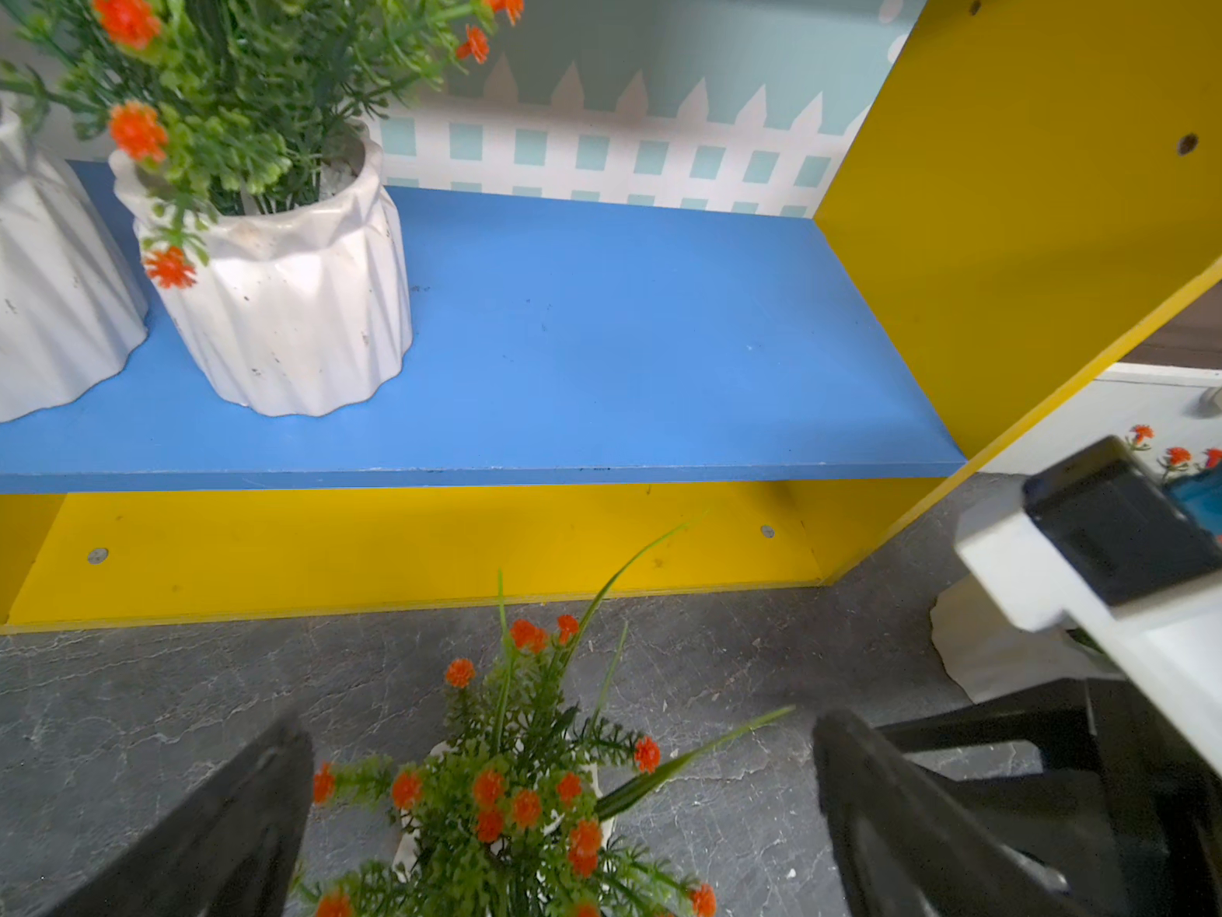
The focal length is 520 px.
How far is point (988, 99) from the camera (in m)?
0.25
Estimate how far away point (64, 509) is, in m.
0.31
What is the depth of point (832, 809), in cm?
8.6
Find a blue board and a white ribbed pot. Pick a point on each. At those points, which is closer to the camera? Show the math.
Blue board: pixel (638, 344), depth: about 27.1 cm
White ribbed pot: pixel (291, 319), depth: about 18.0 cm
Depths: 18.0 < 27.1
Closer: white ribbed pot
